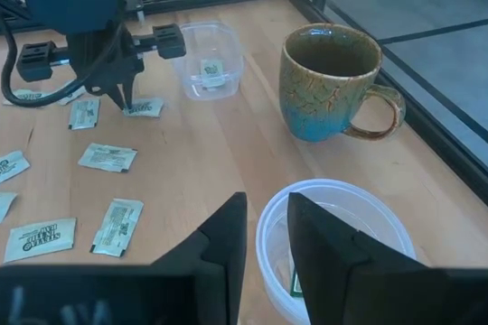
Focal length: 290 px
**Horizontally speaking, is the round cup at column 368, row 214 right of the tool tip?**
yes

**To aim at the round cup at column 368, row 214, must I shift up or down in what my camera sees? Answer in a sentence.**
Nudge it down.

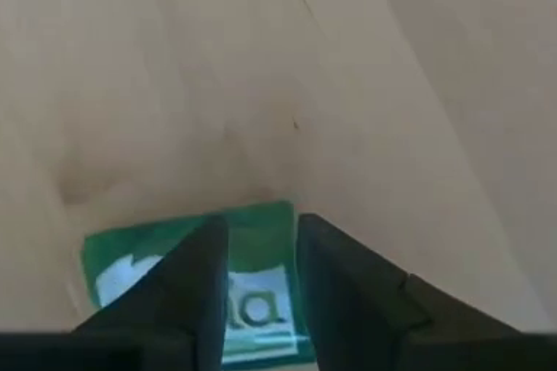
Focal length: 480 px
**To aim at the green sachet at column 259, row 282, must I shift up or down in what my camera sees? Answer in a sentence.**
Nudge it down.

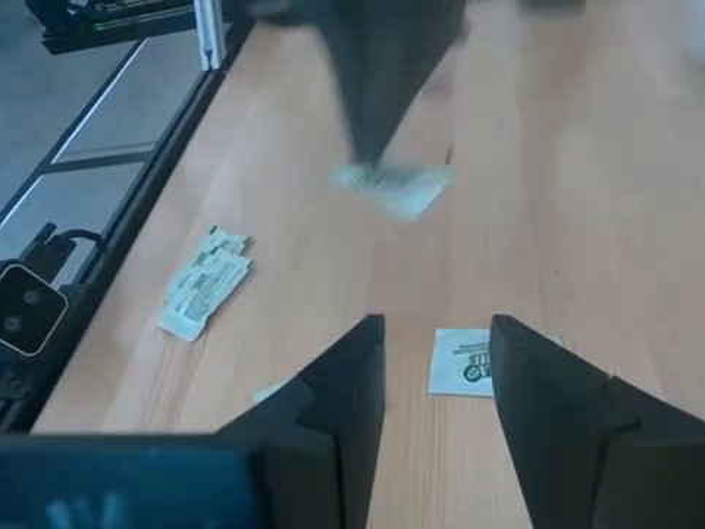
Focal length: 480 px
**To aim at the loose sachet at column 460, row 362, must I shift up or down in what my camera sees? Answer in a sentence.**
Nudge it down.

